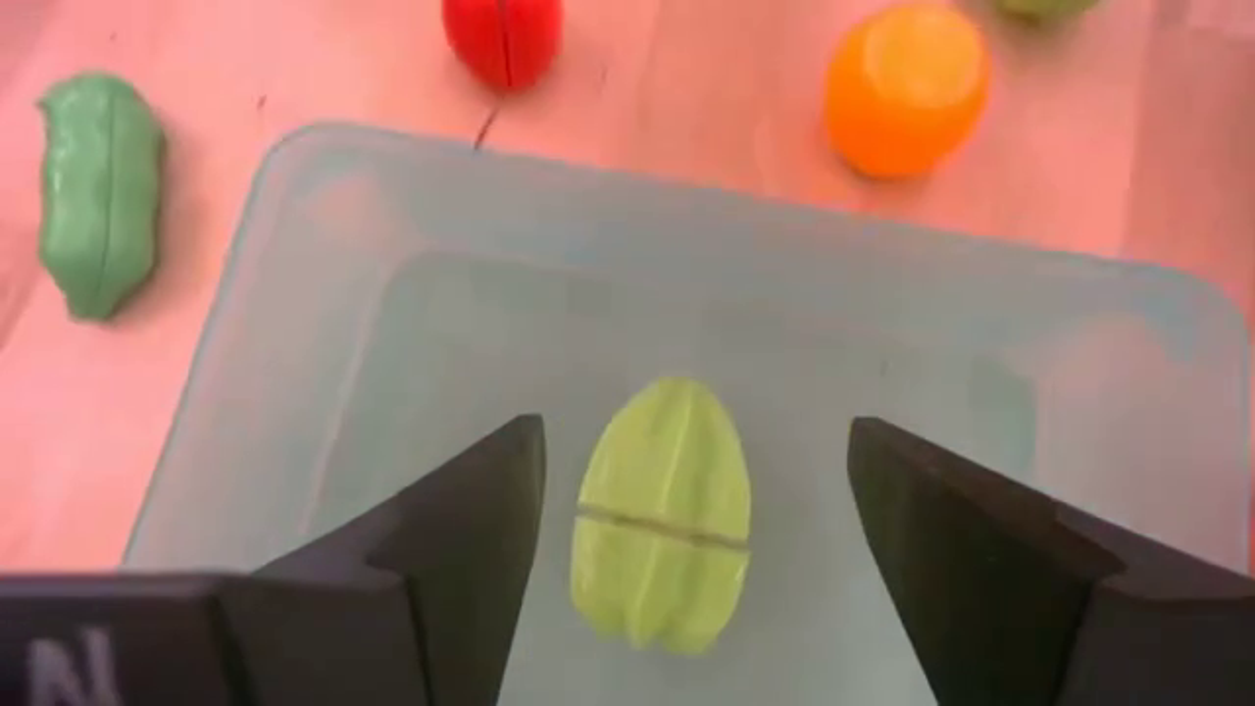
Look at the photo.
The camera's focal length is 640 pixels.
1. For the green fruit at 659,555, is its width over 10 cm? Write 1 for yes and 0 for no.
0
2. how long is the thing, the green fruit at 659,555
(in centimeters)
Approximately 7.5 cm
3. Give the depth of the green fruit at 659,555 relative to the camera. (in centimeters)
Approximately 17.2 cm
